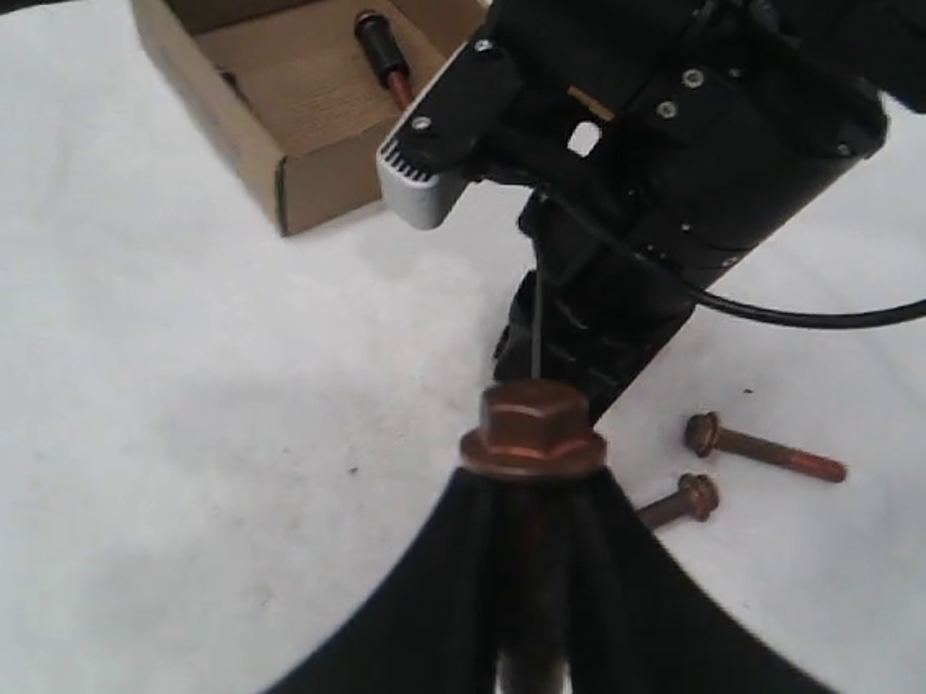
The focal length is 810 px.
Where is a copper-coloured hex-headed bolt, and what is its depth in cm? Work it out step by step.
Pixel: (532, 432)
Edges: (473, 429), (593, 429)
Size in the image = 593 − 473 = 120 px
Physical size ≈ 1.7 cm
Depth = focal length × physical size ÷ size in the image = 810 × 1.7 ÷ 120 = 11.5 cm
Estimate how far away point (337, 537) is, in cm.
30.3
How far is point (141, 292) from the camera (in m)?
0.349
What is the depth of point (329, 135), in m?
0.421
